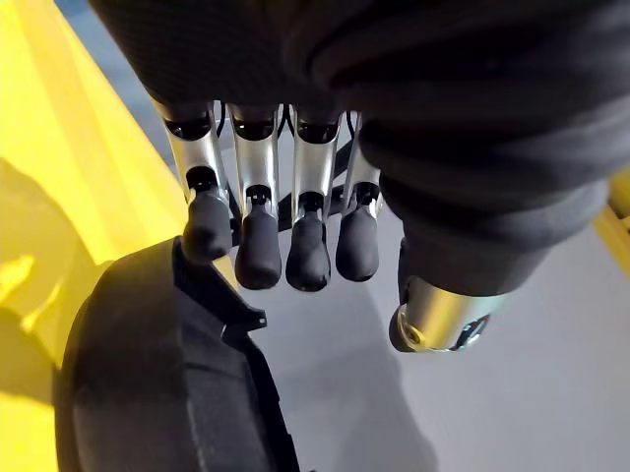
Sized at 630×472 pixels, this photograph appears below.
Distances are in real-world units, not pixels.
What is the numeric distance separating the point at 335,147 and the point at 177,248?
0.095 m

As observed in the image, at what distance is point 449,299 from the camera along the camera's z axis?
0.087 meters

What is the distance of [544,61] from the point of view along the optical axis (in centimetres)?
4.3

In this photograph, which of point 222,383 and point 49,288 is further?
point 222,383

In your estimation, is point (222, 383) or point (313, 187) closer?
point (313, 187)

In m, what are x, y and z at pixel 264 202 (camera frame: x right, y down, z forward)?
(-0.025, -0.020, 0.132)

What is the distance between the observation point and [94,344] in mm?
106

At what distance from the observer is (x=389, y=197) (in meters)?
0.074

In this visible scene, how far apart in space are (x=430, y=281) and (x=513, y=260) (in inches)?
0.96

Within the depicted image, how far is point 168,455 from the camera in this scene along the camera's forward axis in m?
0.095

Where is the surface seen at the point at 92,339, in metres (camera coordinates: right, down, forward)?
(-0.082, 0.033, 0.107)

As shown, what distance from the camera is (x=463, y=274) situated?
2.96 inches

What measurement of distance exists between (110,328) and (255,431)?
164 mm

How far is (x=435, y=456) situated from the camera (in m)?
0.611

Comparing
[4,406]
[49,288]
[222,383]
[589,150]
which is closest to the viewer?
[589,150]

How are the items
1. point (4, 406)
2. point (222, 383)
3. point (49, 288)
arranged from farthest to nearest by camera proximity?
1. point (222, 383)
2. point (49, 288)
3. point (4, 406)

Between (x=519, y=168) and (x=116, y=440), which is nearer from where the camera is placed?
(x=519, y=168)

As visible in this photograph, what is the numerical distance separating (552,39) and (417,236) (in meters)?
0.043

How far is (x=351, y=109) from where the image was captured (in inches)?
2.47

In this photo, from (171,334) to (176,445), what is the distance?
3.6 cm

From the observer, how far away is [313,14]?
54mm

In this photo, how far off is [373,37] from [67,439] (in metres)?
0.133

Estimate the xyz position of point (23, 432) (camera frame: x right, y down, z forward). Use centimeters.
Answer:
(-7.9, 4.9, 7.7)
